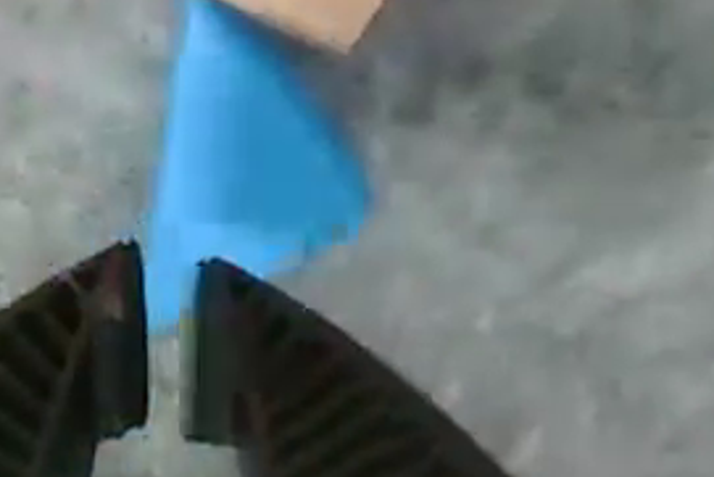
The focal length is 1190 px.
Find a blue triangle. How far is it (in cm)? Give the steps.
Pixel: (259, 175)
Edges: (162, 160), (368, 191)
Span in the image = sqrt((368 - 162)^2 + (191 - 160)^2) = 208 px
Physical span ≈ 2.3 cm
Distance from the camera = focal length * physical span / span in the image = 1190 * 2.3 / 208 = 13.2 cm
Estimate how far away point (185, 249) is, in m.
0.14
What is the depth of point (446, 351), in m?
0.15
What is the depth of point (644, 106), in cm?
13.7
